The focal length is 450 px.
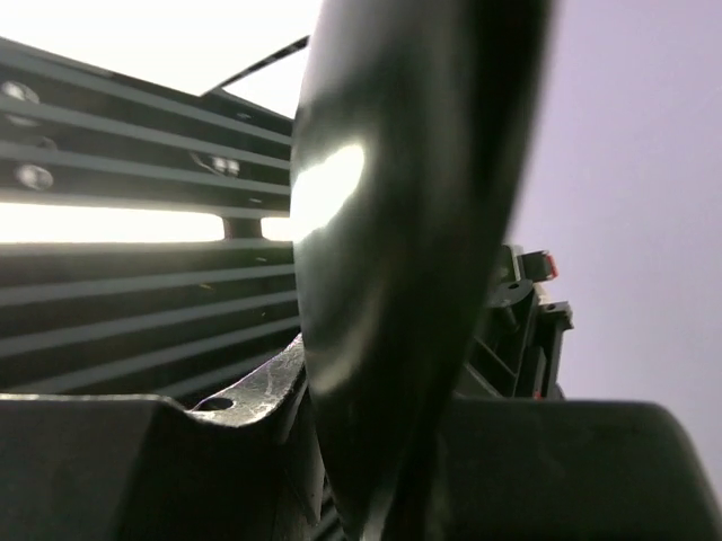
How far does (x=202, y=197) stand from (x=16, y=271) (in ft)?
2.925

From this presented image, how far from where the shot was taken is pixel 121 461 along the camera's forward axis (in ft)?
0.102

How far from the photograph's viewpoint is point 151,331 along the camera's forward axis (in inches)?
72.57

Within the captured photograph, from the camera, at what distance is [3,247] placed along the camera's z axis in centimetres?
151.5

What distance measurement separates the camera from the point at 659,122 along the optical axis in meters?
0.555

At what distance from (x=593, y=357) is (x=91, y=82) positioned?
219.5 centimetres

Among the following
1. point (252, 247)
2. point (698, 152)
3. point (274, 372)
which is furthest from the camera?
point (252, 247)

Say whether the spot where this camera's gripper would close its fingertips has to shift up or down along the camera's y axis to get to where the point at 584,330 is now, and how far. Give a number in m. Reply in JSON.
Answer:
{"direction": "down", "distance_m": 0.068}

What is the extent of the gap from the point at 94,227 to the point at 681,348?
1.941 metres

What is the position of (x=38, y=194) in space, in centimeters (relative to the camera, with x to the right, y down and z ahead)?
(-129.1, -28.9, 171.1)

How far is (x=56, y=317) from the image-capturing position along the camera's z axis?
1.650 m

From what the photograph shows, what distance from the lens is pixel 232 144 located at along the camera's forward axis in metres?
2.387

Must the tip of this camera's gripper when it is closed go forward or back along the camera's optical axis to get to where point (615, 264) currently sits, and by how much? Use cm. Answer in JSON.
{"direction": "forward", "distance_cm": 43.6}

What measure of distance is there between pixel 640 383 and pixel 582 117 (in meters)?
0.364

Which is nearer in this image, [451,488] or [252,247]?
[451,488]

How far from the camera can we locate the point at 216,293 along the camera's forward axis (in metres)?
2.135

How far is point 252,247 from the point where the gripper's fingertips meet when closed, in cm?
226.0

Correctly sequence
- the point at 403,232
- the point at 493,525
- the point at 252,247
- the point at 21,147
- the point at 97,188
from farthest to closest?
the point at 252,247
the point at 97,188
the point at 21,147
the point at 403,232
the point at 493,525

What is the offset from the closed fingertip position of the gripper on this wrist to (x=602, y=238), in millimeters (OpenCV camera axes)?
(319, -59, 442)

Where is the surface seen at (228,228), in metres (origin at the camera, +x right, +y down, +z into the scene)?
(-0.720, -0.204, 2.259)

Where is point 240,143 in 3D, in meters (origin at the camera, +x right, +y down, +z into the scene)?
(-0.705, -0.682, 2.418)

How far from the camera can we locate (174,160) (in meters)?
2.187

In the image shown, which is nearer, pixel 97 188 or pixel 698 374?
pixel 698 374

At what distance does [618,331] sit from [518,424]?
2.115 ft

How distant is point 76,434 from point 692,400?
69.2 centimetres

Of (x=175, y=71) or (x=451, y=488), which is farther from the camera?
(x=175, y=71)

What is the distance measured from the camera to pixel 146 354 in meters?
1.816
